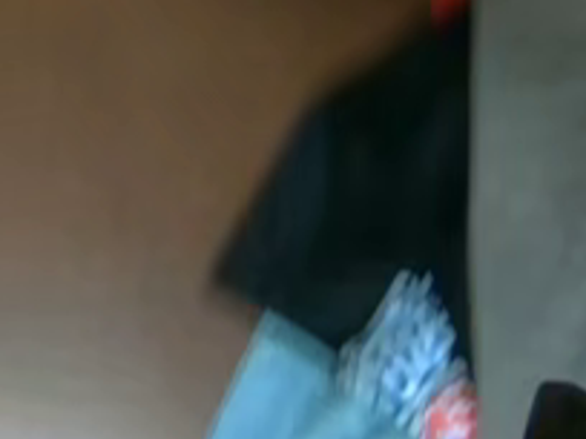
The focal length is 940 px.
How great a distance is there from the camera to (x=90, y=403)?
0.296 metres

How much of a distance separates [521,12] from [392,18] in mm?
36

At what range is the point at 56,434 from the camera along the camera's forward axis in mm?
296

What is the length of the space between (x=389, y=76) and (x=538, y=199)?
2.16 inches

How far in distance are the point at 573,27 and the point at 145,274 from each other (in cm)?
14.5

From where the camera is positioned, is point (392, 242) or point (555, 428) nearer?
point (555, 428)

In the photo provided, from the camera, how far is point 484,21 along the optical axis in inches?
11.52

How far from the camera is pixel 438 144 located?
0.289 metres

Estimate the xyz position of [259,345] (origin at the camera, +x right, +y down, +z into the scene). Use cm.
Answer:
(-1.2, 3.9, 29.8)

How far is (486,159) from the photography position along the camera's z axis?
0.933ft

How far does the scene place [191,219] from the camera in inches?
11.72

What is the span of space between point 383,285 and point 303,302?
0.024 m

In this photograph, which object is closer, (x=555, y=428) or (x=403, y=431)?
(x=555, y=428)

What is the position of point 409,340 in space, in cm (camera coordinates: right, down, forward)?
(3.0, 3.3, 28.2)

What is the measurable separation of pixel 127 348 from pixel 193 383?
0.075ft

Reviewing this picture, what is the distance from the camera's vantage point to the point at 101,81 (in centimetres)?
29.4

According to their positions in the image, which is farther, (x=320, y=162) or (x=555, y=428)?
(x=320, y=162)

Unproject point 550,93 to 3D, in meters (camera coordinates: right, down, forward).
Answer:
(0.070, -0.037, 0.288)

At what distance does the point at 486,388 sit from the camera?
27.2 centimetres

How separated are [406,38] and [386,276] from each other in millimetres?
73

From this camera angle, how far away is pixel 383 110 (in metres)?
0.294
